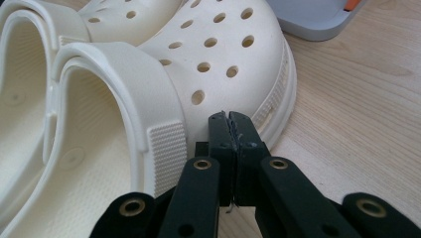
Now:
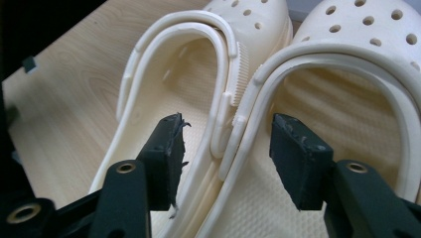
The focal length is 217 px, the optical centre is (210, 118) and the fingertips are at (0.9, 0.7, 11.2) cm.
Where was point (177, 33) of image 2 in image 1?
[19, 20]
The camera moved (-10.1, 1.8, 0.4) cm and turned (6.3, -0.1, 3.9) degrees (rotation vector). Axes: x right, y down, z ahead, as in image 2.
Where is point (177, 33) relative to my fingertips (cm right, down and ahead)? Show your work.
Match in image 1: (19, 20)
Lens distortion: small
With the camera's turn undone = (19, 20) rotated by (-6.3, 0.1, -3.9) degrees = (22, 60)
Shift in x = 22 − 177 = -155 px
Pixels from centre = 22 − 210 = -188 px
Depth = (focal length × move right − pixels from centre × move ahead) ÷ shift = (217 × (-10.1) − (-188) × 0.4) ÷ (-155) = (-2191.7 − (-75.2)) ÷ (-155) = -2116.5 ÷ (-155) = 13.7 cm
Right of the camera = (x − centre x) × depth ÷ focal length = (177 − 210) × 13.7 ÷ 217 = -2.1 cm
Down from the camera = (y − centre y) × depth ÷ focal length = (33 − 118) × 13.7 ÷ 217 = -5.4 cm
Offset = (right, down, depth) − fingertips = (-2.1, -5.4, 13.7) − (0.9, 0.7, 11.2) = (-3.0, -6.1, 2.5) cm
Between the fingers? no
